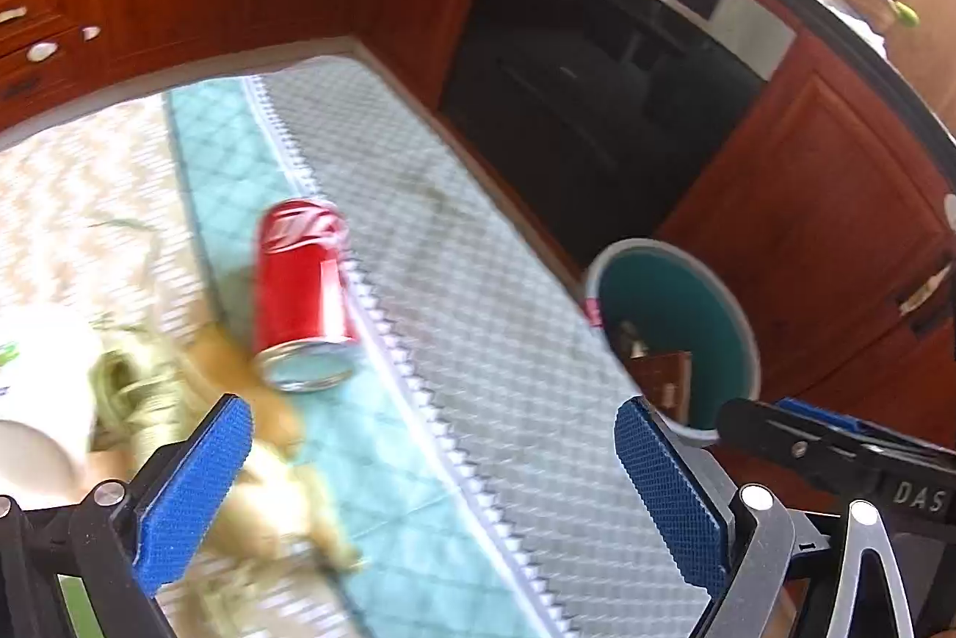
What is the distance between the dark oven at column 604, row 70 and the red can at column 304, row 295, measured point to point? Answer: 67.0 centimetres.
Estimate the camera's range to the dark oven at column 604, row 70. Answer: 65.8 centimetres.
